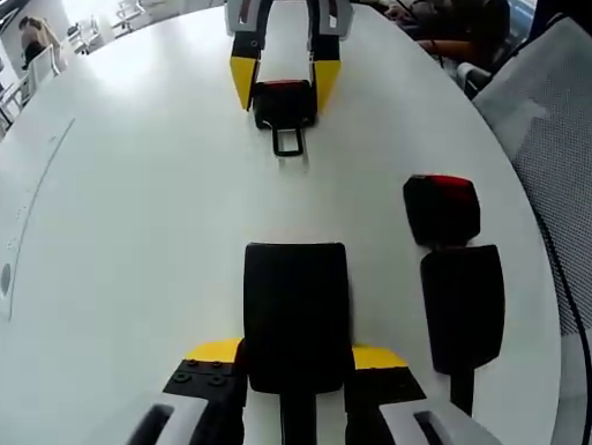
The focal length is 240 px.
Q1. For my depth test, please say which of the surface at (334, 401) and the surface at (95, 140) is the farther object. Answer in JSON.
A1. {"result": "surface at (95, 140)"}

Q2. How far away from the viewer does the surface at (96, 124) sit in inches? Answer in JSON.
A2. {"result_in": 8.0}

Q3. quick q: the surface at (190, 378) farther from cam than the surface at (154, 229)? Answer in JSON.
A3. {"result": false}

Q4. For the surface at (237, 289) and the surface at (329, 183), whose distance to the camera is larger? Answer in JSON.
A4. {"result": "surface at (329, 183)"}

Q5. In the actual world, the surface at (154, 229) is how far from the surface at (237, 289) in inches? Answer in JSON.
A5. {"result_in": 2.9}

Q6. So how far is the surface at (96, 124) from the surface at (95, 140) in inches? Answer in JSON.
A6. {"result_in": 1.4}

